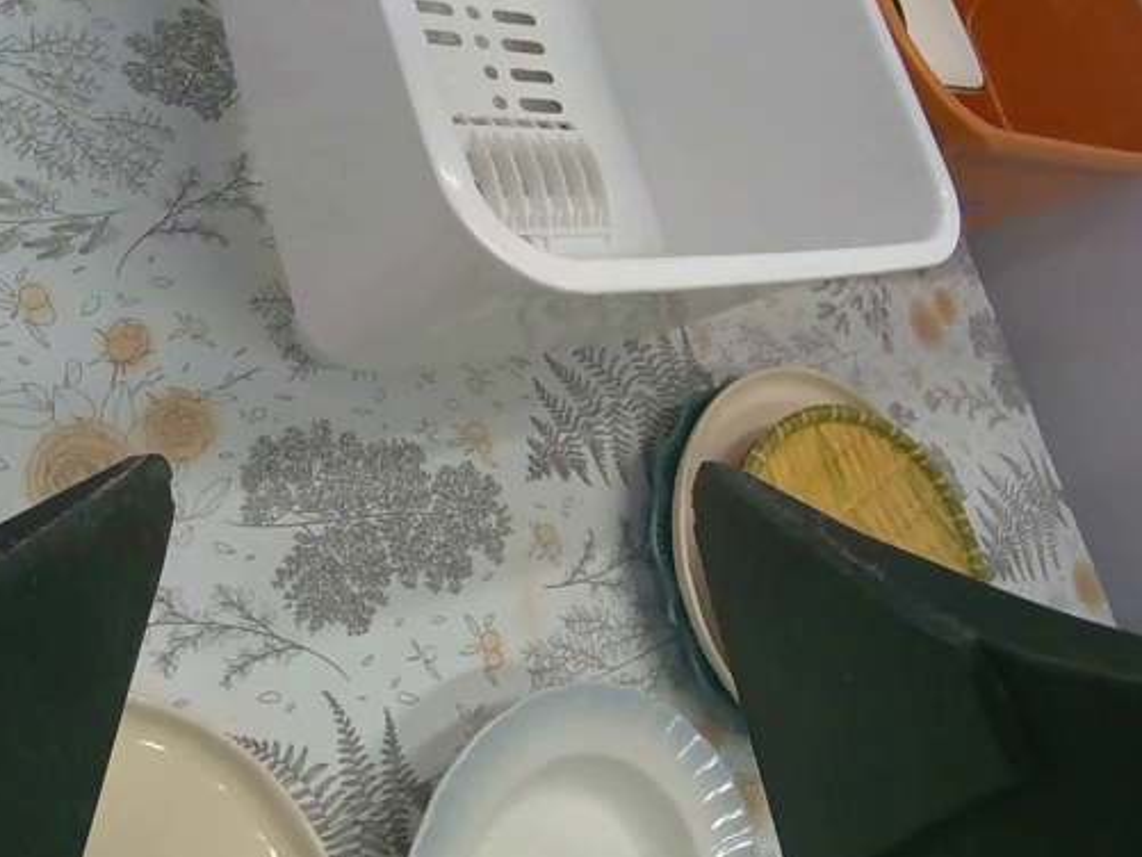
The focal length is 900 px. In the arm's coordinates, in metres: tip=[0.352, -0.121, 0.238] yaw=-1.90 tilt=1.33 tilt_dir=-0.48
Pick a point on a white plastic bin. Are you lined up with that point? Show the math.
White plastic bin: pixel (571, 64)
Where the gripper would land if it went straight down: (116, 627)
Gap right in the picture ≈ 0.196 m
Gap up in the picture ≈ 0.320 m
Picture right, in the arm's axes = (cos(yaw), sin(yaw)) = (cos(-1.90), sin(-1.90)) = (-0.323, -0.946)
Picture up, in the arm's axes = (-sin(yaw), cos(yaw)) = (0.946, -0.323)
Move = gap right × picture right + gap up × picture up = 0.196 × (-0.323, -0.946) + 0.320 × (0.946, -0.323) = (0.239, -0.289) m
New position = tip + move = (0.352, -0.121) + (0.239, -0.289) = (0.591, -0.410) m
Distance to move = √(0.239² + (-0.289)²) = 0.375 m
Lined up (within 0.02 m)? 0.375 ≥ 0.02, so no
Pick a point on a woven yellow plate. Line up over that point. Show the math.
Woven yellow plate: pixel (844, 459)
Where the gripper would land if it went straight down: (116, 627)
Gap right in the picture ≈ 0.346 m
Gap up in the picture ≈ 0.103 m
Picture right, in the arm's axes = (cos(yaw), sin(yaw)) = (cos(-1.90), sin(-1.90)) = (-0.323, -0.946)
Picture up, in the arm's axes = (-sin(yaw), cos(yaw)) = (0.946, -0.323)
Move = gap right × picture right + gap up × picture up = 0.346 × (-0.323, -0.946) + 0.103 × (0.946, -0.323) = (-0.014, -0.361) m
New position = tip + move = (0.352, -0.121) + (-0.014, -0.361) = (0.338, -0.482) m
Distance to move = √((-0.014)² + (-0.361)²) = 0.361 m
Lined up before moving (within 0.02 m)? 0.361 ≥ 0.02, so no
